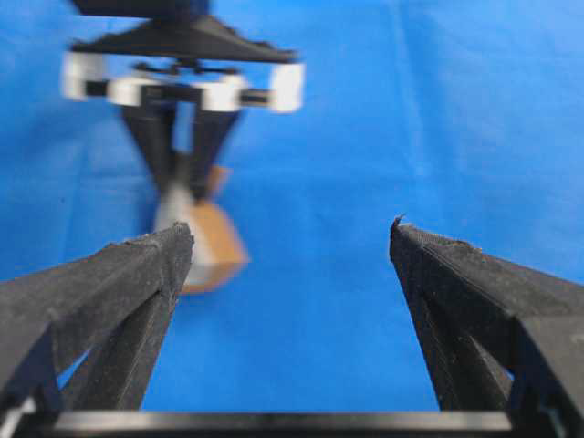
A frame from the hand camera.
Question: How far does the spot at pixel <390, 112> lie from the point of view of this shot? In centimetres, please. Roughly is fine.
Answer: 46

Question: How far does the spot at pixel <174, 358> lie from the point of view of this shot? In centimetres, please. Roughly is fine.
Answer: 38

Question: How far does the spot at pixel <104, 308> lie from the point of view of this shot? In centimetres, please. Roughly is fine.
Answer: 11

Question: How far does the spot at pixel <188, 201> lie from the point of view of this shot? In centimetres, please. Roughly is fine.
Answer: 34

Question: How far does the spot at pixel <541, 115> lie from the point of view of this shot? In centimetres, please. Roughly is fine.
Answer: 45

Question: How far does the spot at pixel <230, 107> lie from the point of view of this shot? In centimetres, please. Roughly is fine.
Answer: 32

